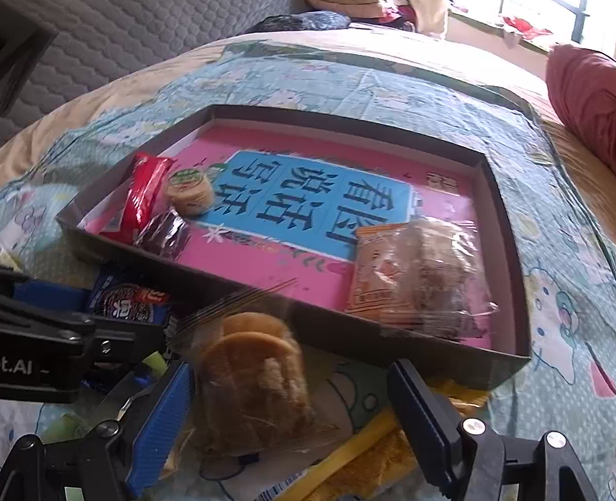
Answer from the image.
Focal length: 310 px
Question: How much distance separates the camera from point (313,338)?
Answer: 14.5 cm

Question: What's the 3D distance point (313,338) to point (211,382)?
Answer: 5.5 cm

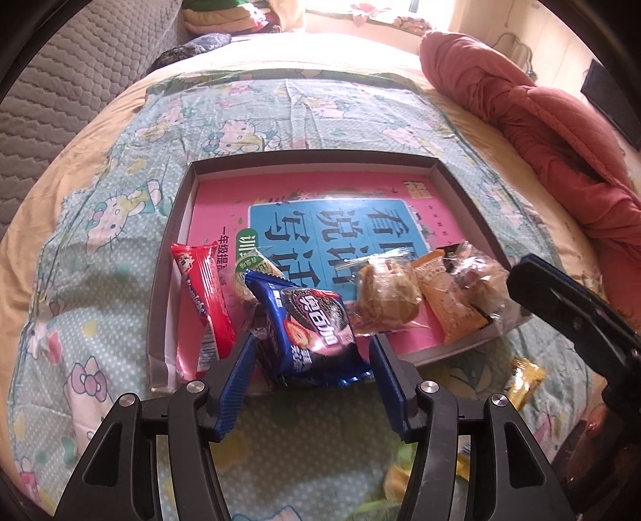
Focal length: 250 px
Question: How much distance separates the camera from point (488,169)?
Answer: 34.3 cm

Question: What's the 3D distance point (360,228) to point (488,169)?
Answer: 33.5 cm

